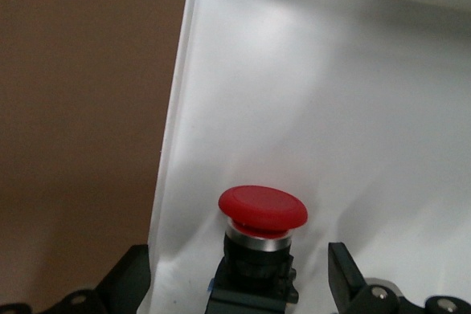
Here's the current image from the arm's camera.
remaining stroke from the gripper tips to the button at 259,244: 5.6 cm
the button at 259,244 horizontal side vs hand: right
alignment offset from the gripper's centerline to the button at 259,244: right by 1.1 cm and down by 2.4 cm
